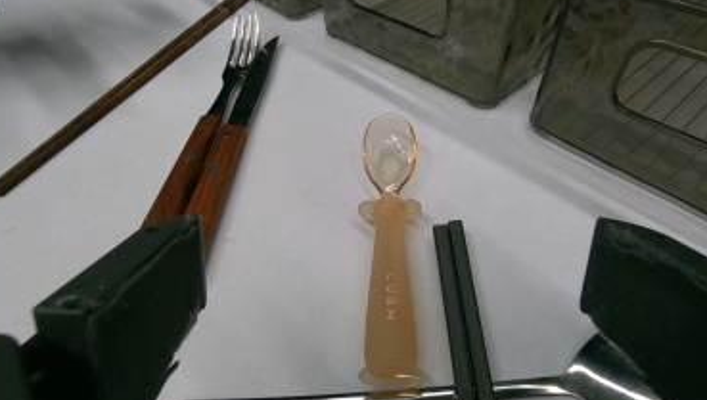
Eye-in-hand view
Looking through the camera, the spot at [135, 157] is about 23 cm away.
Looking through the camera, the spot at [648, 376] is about 8 cm away.
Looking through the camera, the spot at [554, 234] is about 18 cm away.
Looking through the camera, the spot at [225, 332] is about 16 cm away.
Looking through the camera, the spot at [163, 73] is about 29 cm away.
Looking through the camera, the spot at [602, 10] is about 16 cm away.
